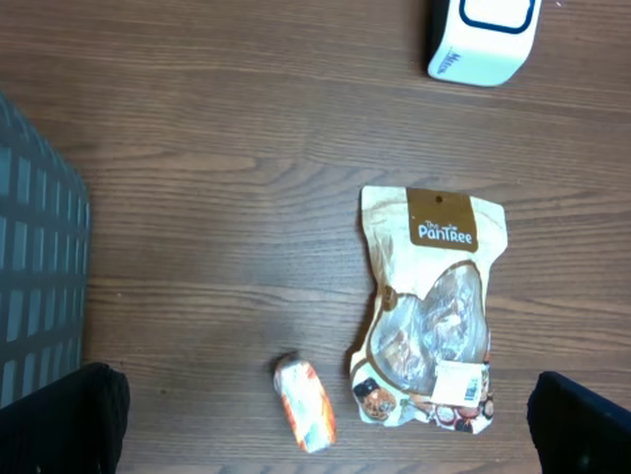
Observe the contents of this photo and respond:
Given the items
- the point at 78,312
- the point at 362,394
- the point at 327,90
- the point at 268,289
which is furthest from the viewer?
the point at 327,90

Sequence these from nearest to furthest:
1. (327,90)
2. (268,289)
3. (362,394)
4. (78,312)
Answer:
(78,312) < (362,394) < (268,289) < (327,90)

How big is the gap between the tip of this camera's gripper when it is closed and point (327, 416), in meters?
0.284

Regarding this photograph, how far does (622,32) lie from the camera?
488mm

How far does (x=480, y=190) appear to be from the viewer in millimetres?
443

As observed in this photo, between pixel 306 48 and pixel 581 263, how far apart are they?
0.369 metres

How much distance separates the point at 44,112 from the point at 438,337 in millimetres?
417

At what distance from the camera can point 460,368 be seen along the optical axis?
0.388 m

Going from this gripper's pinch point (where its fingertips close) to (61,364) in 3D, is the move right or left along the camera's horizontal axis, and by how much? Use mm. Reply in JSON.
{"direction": "left", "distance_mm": 177}

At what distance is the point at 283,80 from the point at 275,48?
35 mm

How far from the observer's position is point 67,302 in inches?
11.91

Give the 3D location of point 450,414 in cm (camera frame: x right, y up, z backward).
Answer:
(12.3, -16.2, -38.5)

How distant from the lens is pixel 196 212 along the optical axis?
1.323 feet

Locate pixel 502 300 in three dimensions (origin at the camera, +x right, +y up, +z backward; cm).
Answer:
(19.3, -6.6, -43.3)

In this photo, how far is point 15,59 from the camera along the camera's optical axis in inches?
15.65

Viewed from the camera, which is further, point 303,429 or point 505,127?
point 505,127

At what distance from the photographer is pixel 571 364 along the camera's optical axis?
1.431 feet

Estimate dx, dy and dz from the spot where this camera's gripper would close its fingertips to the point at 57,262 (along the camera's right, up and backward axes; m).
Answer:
(-0.168, 0.017, -0.183)

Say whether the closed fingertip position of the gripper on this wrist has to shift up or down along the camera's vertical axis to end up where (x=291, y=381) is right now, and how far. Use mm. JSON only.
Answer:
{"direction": "down", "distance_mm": 85}

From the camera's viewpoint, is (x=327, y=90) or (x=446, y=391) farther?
(x=327, y=90)

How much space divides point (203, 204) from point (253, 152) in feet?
0.229

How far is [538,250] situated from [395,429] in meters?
0.236

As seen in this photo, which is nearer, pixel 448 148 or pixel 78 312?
pixel 78 312

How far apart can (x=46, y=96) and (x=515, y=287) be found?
0.493 metres

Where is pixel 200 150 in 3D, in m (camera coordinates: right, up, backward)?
(-0.109, 0.082, -0.410)

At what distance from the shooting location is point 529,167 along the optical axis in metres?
0.454

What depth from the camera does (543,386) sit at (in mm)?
90
